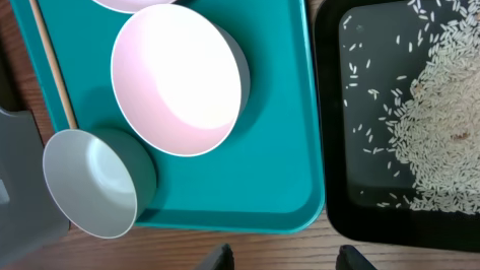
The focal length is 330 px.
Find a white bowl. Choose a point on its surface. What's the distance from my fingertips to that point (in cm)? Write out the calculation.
Where the fingertips would meet: pixel (282, 262), depth ≈ 9.5 cm
White bowl: pixel (179, 65), depth ≈ 29.7 cm
Forward = object depth − fingertip depth = 29.7 − 9.5 = 20.2 cm
Right of the fingertips ≈ -9.4 cm
Down from the fingertips ≈ -10.4 cm
Total distance = √(forward² + right² + down²) = √(20.2² + (-9.4)² + (-10.4)²) = 24.6 cm
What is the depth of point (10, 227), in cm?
36.9
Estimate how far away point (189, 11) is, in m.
0.239
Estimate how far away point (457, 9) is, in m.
0.225
